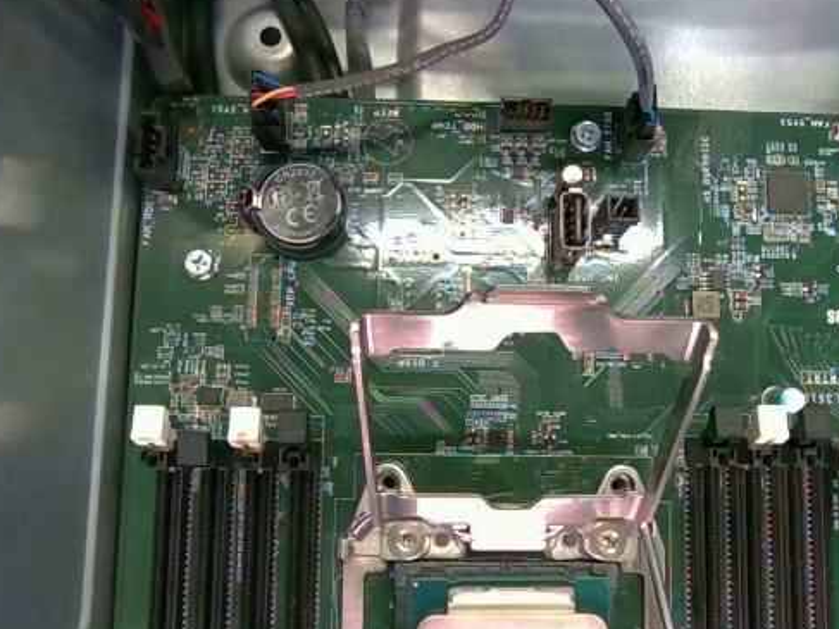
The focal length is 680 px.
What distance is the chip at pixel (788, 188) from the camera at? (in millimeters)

Roughly 174 millimeters from the viewpoint.

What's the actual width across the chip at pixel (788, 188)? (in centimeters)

Around 1.1 centimeters across.

